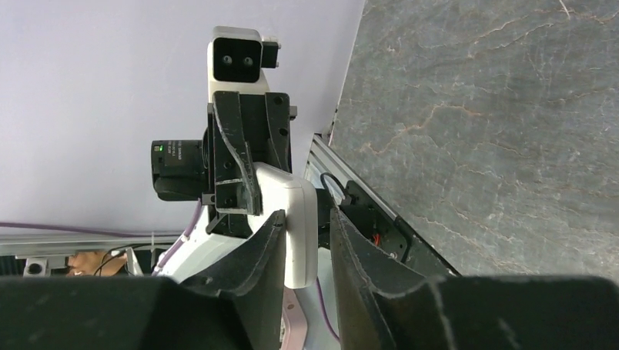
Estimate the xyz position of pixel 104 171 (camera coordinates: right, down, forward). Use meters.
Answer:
(-0.423, -0.008, 0.685)

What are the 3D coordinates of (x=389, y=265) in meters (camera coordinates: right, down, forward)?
(0.020, 0.023, 0.084)

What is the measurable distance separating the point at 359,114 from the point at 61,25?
0.529 meters

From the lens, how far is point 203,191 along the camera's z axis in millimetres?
359

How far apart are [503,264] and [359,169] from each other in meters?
0.314

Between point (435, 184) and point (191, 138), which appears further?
point (191, 138)

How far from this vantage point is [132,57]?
607mm

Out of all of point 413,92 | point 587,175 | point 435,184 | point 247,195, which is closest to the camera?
point 247,195

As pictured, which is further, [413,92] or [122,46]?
[122,46]

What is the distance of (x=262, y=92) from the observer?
1.007 feet

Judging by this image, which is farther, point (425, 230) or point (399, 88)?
point (399, 88)

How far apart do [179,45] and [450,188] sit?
0.535m

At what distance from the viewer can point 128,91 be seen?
0.631 meters

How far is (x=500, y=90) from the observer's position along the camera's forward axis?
14.36 inches

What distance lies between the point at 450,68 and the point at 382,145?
17.0 cm

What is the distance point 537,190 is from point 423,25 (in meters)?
0.287

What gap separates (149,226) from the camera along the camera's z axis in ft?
2.562

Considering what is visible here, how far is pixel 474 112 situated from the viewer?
1.298 ft

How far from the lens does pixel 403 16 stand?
52.6 centimetres

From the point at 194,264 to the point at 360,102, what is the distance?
40.3 centimetres

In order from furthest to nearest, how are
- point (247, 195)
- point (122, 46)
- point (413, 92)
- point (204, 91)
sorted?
1. point (204, 91)
2. point (122, 46)
3. point (413, 92)
4. point (247, 195)

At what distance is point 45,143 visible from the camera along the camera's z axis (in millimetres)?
624

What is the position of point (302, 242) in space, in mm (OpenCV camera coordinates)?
(-3, 32, 156)
